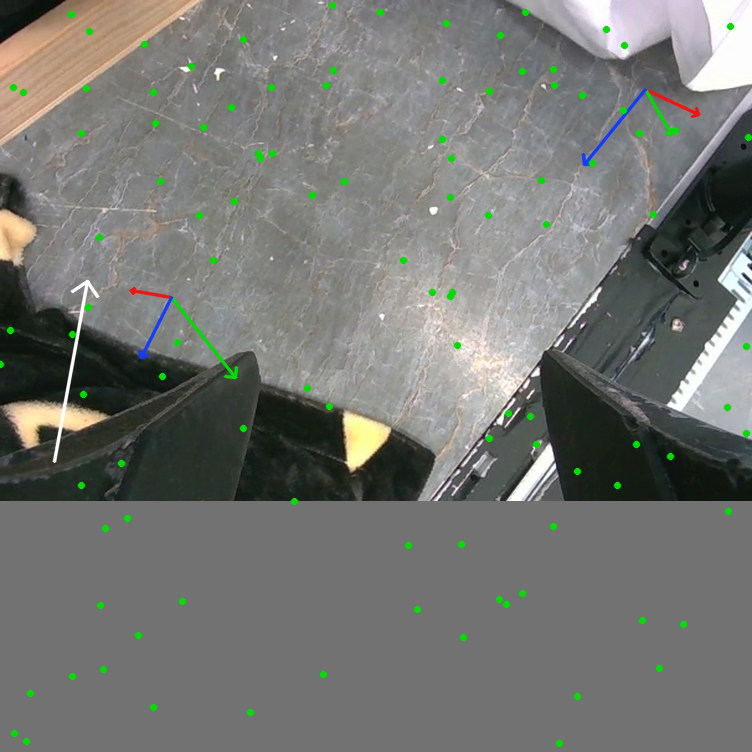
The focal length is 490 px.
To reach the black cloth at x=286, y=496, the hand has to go left.
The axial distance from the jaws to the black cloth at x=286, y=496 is 0.016 metres.
